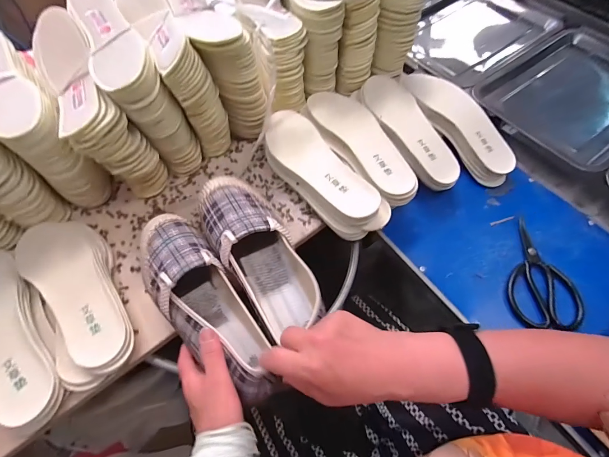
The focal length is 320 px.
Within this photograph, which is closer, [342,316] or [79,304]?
[342,316]

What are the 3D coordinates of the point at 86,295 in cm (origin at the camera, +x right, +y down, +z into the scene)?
(-29.0, 8.8, 42.4)

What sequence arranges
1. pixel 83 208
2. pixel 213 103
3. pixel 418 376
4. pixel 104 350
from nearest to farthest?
pixel 418 376, pixel 104 350, pixel 213 103, pixel 83 208

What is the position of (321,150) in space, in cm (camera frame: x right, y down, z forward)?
(2.6, -12.5, 50.8)

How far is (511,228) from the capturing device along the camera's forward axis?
53.2cm

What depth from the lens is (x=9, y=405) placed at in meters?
0.358

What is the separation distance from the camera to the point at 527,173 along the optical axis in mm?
603

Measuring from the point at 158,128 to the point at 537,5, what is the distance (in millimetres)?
920

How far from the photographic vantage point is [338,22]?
1.722ft

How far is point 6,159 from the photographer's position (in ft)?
1.348

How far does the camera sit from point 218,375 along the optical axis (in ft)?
0.983

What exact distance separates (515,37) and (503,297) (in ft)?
2.266

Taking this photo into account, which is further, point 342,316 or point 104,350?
point 104,350

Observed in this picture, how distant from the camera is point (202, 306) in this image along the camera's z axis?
0.394 m

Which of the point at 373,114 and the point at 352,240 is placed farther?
the point at 373,114

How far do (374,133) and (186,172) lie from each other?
329 mm

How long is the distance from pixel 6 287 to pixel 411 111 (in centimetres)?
67.4

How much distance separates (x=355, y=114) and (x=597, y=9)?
2.430 ft

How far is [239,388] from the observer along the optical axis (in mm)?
311

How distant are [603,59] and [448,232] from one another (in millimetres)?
591

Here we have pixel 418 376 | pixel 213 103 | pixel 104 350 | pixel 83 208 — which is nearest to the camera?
pixel 418 376

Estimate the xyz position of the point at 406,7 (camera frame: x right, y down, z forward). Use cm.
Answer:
(17.1, -36.9, 53.2)

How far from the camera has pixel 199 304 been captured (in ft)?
1.296
